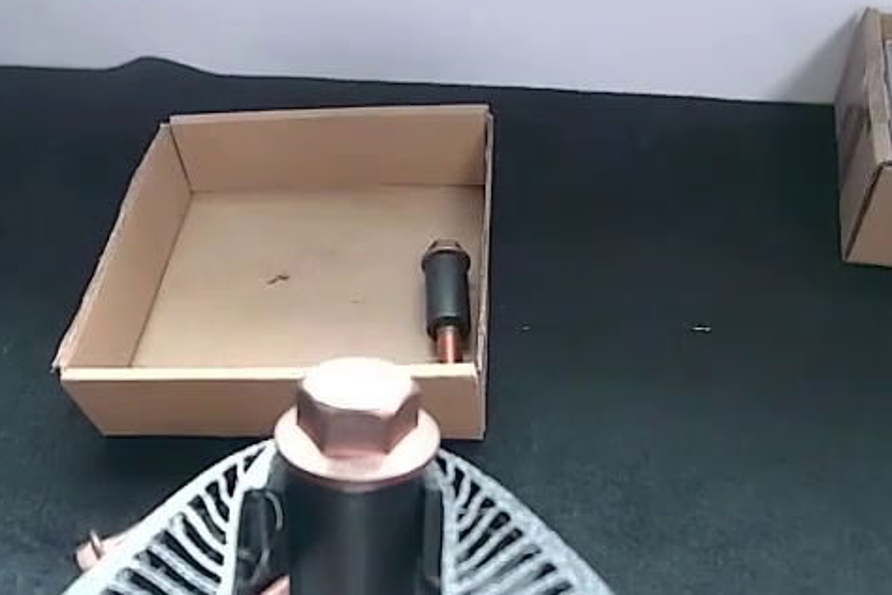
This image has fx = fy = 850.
From this photo, how wide is the cardboard box located at <270, 240>, in millimetres? 165
Is the cardboard box located at <270, 240> nearer the camera than the dark steel sleeve located at <352, 541>, or is it the reverse? dark steel sleeve
